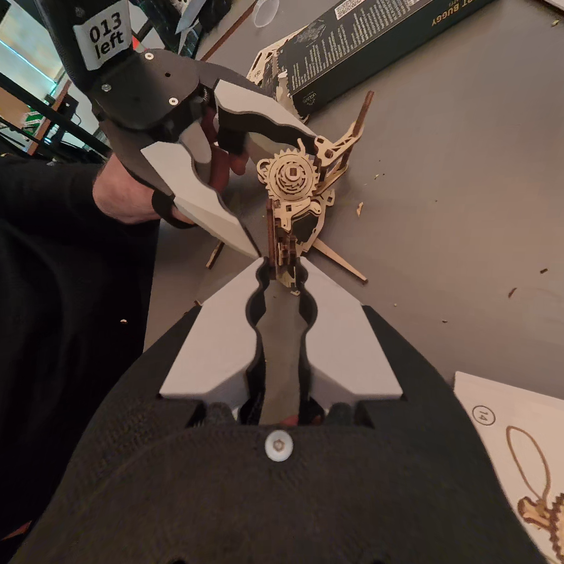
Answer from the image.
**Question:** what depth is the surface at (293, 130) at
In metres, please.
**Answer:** Estimated at 0.176 metres.

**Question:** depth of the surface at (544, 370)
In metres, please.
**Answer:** 0.096 metres or so.

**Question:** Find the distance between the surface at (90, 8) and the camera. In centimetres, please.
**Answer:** It's roughly 12.4 centimetres from the lens.

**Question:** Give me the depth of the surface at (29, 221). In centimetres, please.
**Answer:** 25.4 centimetres from the camera.

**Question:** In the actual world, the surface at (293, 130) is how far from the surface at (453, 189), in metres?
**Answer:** roughly 0.116 metres

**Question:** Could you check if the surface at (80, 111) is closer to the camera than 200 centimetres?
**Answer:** no

